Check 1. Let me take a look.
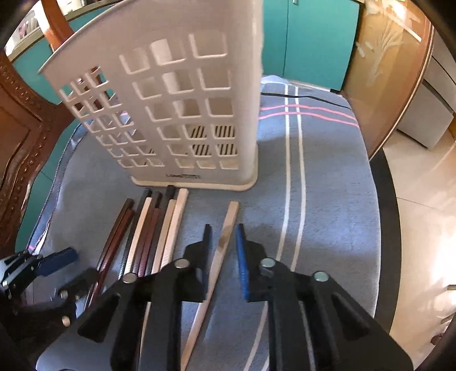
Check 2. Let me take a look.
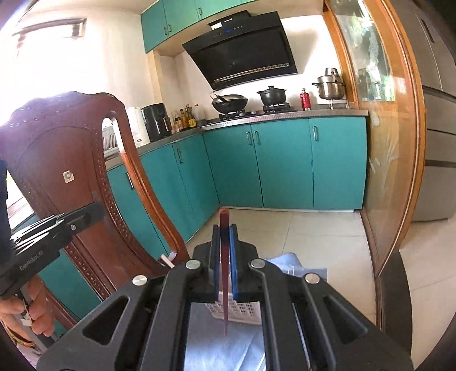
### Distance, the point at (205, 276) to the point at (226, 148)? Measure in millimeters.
1344mm

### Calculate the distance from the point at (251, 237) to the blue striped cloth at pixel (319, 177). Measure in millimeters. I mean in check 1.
83mm

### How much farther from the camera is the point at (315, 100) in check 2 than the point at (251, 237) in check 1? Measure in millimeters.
1194mm

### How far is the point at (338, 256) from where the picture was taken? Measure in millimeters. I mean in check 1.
112mm

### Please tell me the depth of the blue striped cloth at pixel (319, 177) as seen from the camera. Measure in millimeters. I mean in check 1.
146mm

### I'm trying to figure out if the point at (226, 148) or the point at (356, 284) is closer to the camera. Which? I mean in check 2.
The point at (356, 284)

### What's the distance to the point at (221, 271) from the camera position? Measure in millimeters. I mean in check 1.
123mm

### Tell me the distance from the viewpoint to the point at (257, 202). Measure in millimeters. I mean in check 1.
147mm

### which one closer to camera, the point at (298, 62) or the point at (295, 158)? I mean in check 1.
The point at (295, 158)

